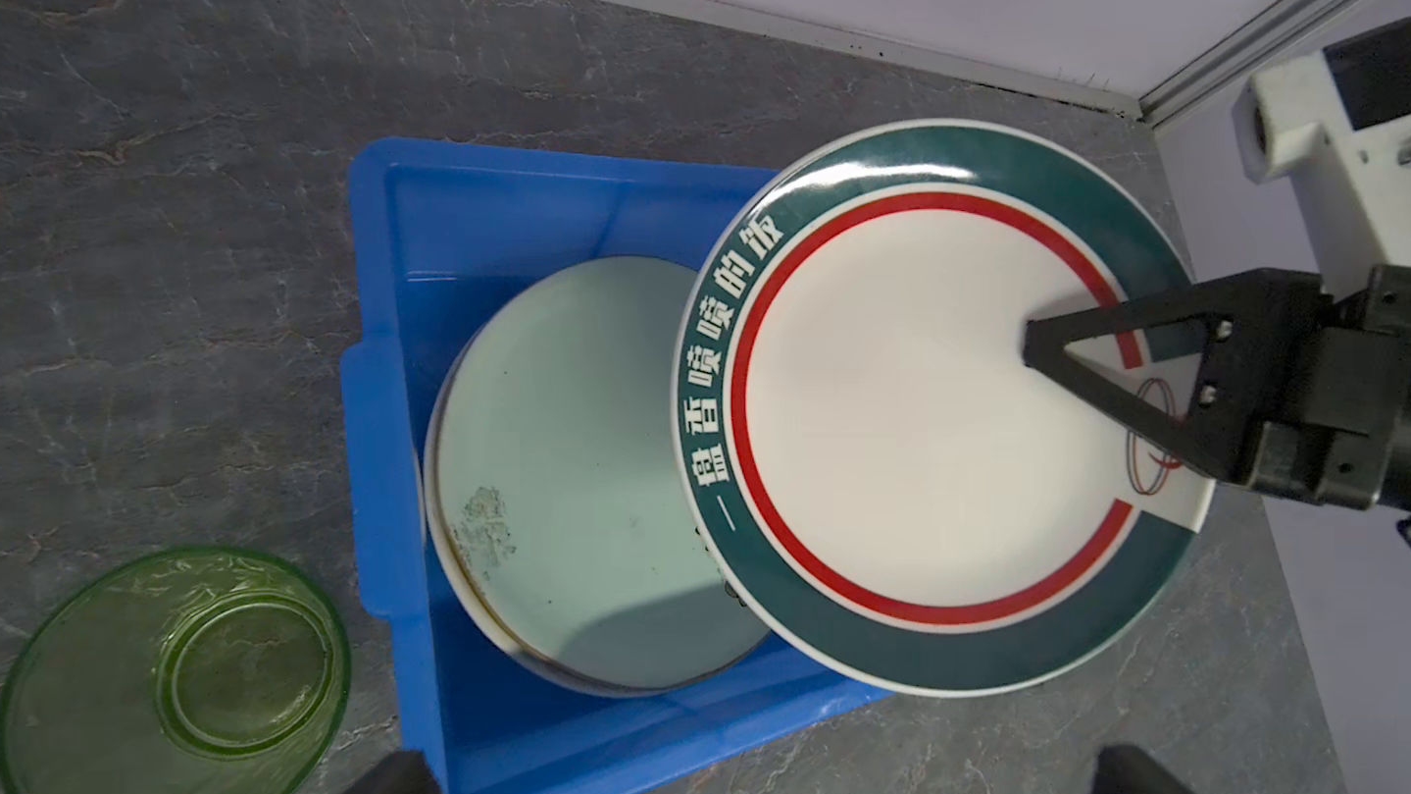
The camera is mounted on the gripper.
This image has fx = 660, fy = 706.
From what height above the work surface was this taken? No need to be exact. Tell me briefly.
The lens's height over the work surface is 36 centimeters.
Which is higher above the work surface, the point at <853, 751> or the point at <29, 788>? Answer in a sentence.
Of the point at <853, 751> and the point at <29, 788>, the point at <29, 788> is higher.
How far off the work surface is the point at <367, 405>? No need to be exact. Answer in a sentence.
Measured up from the work surface, the point at <367, 405> is at 10 centimeters.
